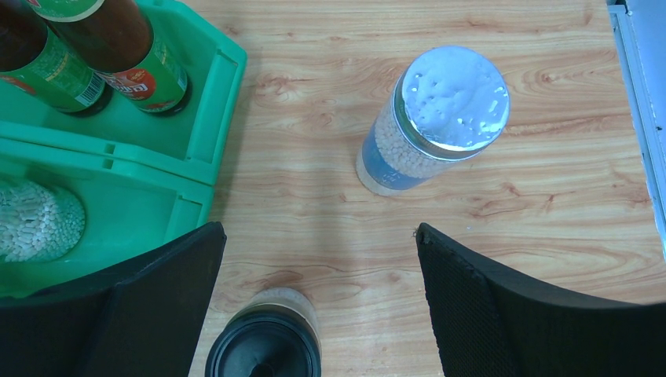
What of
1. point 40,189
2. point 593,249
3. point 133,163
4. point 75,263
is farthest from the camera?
point 593,249

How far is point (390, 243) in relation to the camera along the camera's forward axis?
0.994 feet

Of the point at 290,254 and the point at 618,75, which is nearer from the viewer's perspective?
the point at 290,254

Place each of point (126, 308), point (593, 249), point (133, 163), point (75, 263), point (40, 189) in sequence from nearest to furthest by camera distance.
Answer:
1. point (126, 308)
2. point (133, 163)
3. point (40, 189)
4. point (75, 263)
5. point (593, 249)

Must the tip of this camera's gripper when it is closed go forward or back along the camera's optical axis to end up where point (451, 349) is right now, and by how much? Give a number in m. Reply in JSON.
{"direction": "back", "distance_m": 0.046}

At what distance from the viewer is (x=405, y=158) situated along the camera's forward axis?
7.76 inches

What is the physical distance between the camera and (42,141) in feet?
0.722

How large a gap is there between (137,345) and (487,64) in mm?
188

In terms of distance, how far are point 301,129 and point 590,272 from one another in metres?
0.299

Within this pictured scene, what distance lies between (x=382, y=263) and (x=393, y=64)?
19.3cm

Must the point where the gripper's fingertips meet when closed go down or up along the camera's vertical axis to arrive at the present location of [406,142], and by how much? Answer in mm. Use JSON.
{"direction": "up", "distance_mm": 43}

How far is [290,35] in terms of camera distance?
331 mm

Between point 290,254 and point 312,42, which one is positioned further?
point 312,42

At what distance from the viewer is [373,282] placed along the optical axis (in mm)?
296

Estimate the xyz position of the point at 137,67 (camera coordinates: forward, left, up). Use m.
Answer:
(0.229, 0.132, 0.081)

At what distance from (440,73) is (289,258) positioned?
7.71 inches

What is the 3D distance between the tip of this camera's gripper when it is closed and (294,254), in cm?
15.4

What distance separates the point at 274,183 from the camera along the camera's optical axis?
30.5 centimetres

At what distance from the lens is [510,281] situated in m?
0.081

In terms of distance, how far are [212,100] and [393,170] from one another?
6.12 inches

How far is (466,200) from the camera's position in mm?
314

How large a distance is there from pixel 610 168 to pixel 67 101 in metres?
0.494

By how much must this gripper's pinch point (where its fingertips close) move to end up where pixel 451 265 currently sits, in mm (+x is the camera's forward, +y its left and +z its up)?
(-46, -43, -5)

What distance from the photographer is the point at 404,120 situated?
0.170 metres

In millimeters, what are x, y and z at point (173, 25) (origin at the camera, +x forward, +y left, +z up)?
(256, 119, 123)

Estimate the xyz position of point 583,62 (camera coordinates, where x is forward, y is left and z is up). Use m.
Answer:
(0.347, -0.264, 0.129)

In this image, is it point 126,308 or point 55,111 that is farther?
point 55,111
